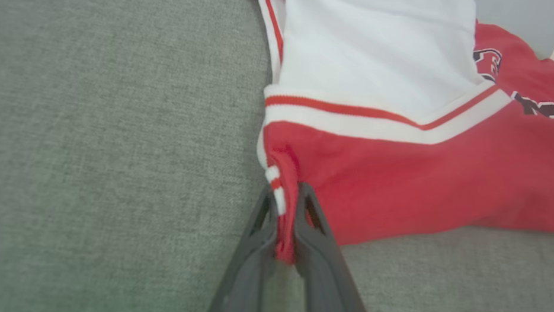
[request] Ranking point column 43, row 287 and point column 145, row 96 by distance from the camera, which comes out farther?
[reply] The more distant is point column 145, row 96.
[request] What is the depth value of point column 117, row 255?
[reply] Estimated at 91 millimetres.
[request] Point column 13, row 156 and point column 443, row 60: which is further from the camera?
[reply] Point column 443, row 60 lies farther out.
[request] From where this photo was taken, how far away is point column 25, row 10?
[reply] 134 millimetres, roughly.
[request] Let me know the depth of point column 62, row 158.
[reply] Estimated at 102 millimetres.
